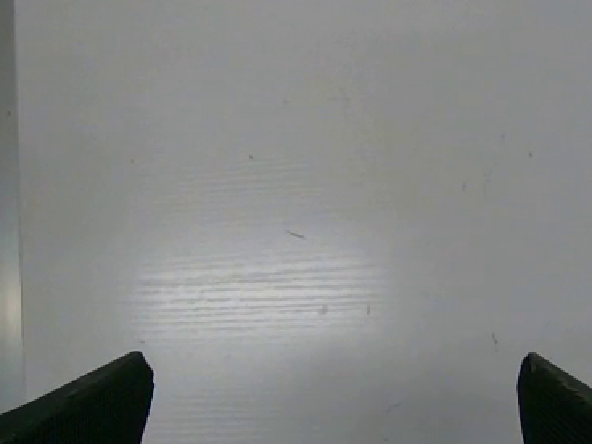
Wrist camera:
Depth comparison of pixel (102, 438) and pixel (261, 150): the farther is pixel (261, 150).
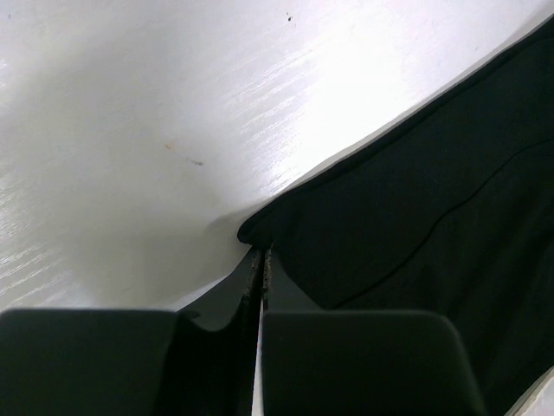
Depth comparison of pixel (317, 221) and pixel (427, 224): the farther is pixel (427, 224).
